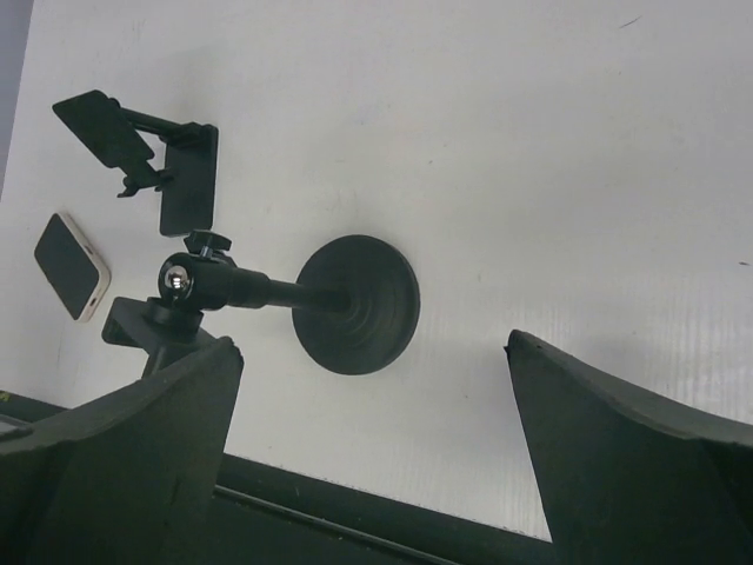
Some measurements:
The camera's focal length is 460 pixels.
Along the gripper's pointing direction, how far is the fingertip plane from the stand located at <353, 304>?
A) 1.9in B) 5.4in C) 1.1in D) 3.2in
B) 5.4in
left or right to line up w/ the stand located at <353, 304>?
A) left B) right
A) left
